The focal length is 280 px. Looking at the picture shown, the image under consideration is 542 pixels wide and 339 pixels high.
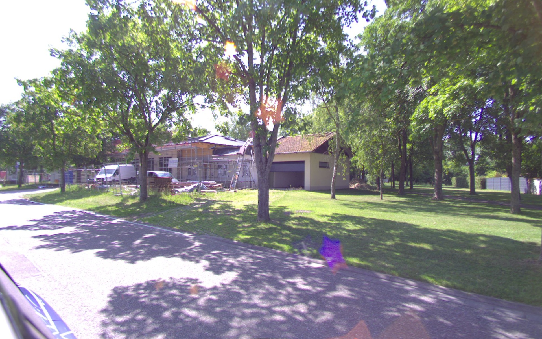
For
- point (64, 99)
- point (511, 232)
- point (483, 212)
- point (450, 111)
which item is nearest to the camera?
point (511, 232)

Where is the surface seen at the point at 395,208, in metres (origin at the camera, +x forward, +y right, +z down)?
(11.97, 5.46, 1.67)

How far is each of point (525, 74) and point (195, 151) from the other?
87.4 feet

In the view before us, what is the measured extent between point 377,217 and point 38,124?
23.7 m

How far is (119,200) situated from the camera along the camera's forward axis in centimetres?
1472

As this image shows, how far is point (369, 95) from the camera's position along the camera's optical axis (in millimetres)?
5008

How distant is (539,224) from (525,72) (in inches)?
255

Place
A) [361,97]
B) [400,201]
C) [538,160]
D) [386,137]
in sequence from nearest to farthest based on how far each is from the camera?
[361,97], [400,201], [386,137], [538,160]

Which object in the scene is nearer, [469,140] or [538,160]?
[469,140]

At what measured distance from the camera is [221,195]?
1740cm

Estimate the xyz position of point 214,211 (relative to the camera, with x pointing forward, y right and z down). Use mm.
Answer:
(11708, -2166, 1731)

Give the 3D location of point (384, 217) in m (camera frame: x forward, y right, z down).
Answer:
(9.47, 3.94, 1.60)

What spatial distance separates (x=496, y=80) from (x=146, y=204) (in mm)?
12890

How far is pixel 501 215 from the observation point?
1047 centimetres

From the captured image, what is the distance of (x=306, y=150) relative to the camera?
23052 millimetres

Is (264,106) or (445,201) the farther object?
(445,201)

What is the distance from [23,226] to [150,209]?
176 inches

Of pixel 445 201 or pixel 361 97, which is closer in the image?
pixel 361 97

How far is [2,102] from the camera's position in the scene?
31.8 metres

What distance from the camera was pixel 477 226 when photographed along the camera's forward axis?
8.06 metres

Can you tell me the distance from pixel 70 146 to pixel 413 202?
25.1 meters

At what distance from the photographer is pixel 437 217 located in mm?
9734

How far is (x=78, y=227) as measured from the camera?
27.1 ft
